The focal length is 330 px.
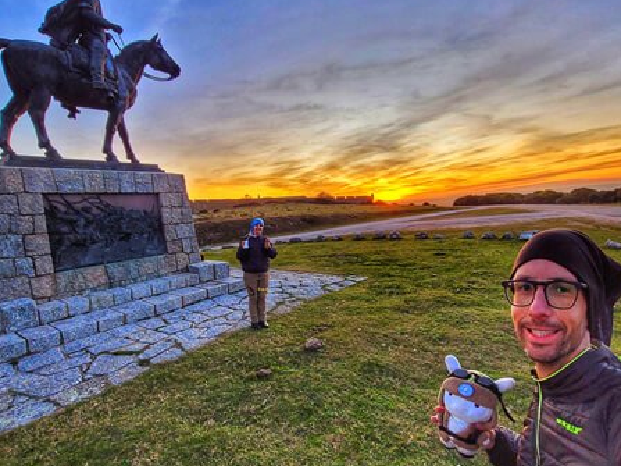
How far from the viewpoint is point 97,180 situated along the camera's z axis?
623 cm

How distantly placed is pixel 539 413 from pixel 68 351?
5.46 metres

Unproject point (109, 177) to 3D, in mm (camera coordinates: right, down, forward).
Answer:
(-4030, -1071, 6407)

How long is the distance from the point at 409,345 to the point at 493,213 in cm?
2467

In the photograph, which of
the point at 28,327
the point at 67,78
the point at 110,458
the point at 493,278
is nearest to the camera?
the point at 110,458

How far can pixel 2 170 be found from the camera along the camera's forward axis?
16.9 feet

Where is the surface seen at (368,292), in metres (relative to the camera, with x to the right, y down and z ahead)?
(1.22, 1.32, 7.02)

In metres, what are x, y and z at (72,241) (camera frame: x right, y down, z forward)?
(-4.39, 0.18, 5.81)

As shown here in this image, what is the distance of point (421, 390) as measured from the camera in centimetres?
332

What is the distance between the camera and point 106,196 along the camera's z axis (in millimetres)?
6359

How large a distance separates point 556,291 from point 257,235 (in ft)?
14.3

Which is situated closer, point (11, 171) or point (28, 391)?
point (28, 391)

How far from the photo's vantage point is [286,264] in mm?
10672

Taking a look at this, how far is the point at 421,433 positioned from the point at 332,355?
1572 mm

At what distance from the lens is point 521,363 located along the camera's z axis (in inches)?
151

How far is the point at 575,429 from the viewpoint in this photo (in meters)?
1.10

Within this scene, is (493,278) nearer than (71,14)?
No

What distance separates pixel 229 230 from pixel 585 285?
2411 cm

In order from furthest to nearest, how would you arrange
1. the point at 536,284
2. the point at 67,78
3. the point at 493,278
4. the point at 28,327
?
the point at 493,278
the point at 67,78
the point at 28,327
the point at 536,284

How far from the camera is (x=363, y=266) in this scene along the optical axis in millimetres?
9953

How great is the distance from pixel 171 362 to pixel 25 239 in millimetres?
3560

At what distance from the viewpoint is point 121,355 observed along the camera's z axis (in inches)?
168

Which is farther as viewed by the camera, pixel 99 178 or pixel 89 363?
pixel 99 178
